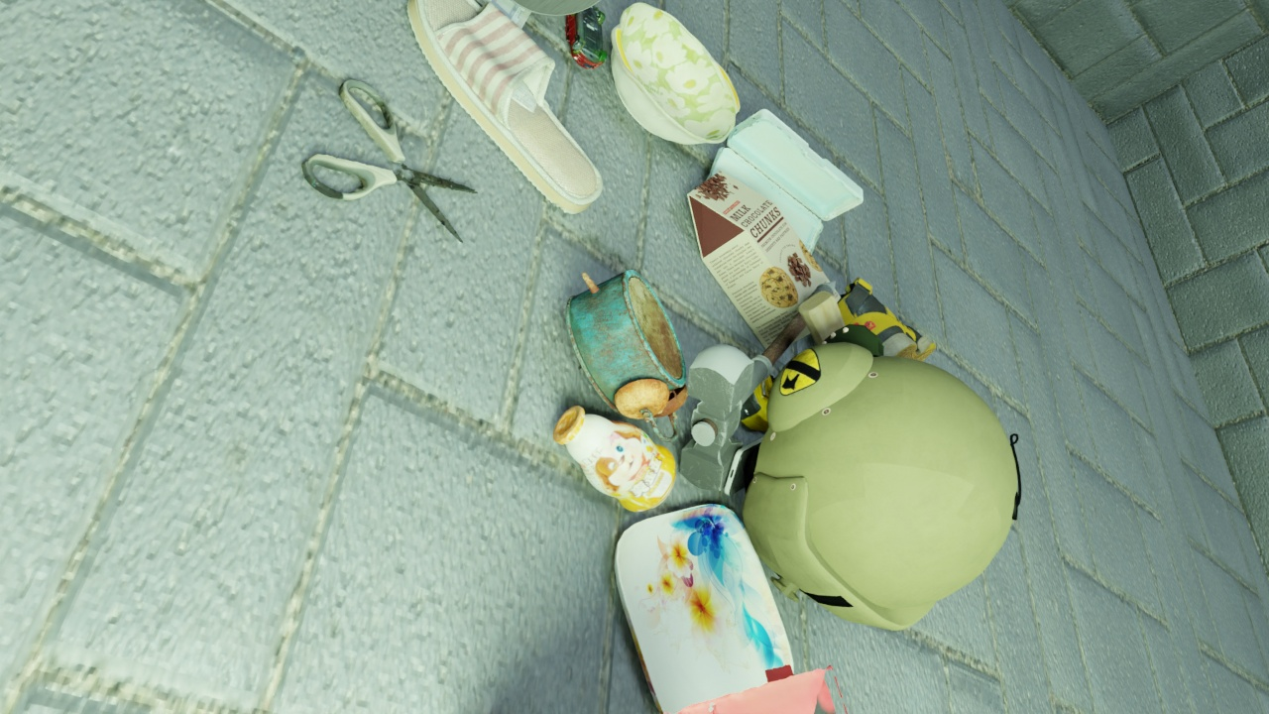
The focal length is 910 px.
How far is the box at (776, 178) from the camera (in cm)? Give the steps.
Endpoints: (736, 125), (848, 211)
Physical size: about 17.8 cm
Size in pixels = sqrt((848 - 736)^2 + (211 - 125)^2) = 141 px
Depth = focal length * physical size / size in pixels = 910 * 17.8 / 141 = 114.9 cm
